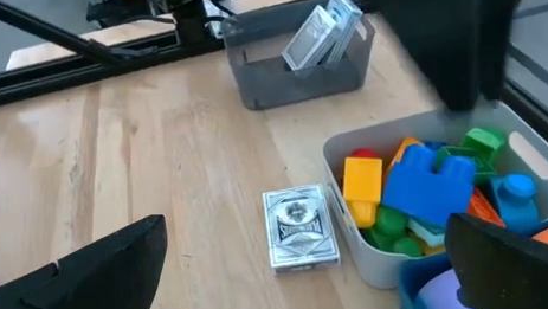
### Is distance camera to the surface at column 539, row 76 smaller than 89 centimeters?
Nope.

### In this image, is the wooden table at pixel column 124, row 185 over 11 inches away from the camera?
Yep.

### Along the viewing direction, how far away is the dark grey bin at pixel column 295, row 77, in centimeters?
It's about 52.0 centimeters away.

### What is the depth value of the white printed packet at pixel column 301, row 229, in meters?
Approximately 0.382 meters.

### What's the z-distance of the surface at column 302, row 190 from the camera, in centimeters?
About 41.5 centimeters.

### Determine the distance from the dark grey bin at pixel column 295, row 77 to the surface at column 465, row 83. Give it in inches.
It's about 14.8 inches.

